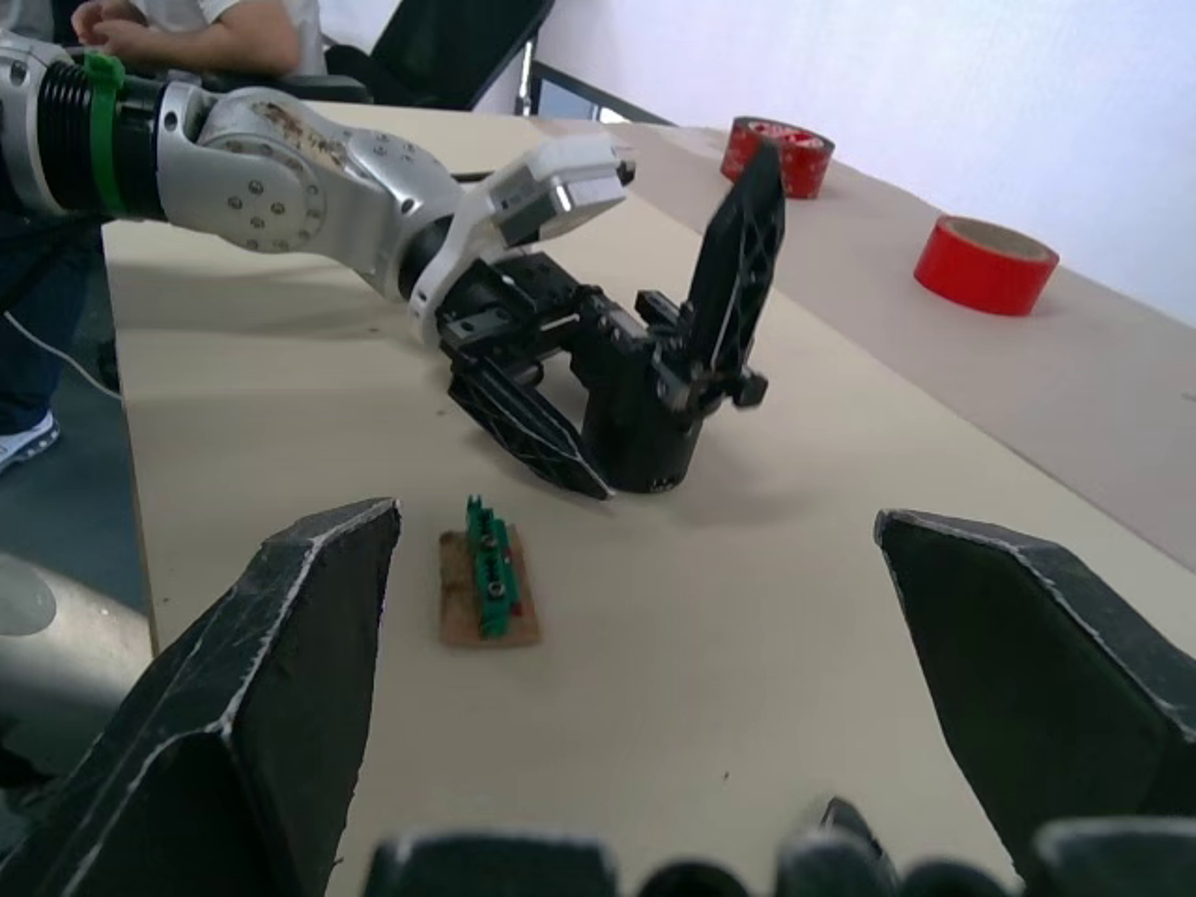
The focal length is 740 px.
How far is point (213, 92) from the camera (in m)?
0.30
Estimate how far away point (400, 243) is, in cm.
31.6
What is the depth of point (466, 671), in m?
0.21
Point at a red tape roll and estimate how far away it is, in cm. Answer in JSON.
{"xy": [982, 266], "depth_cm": 55.0}
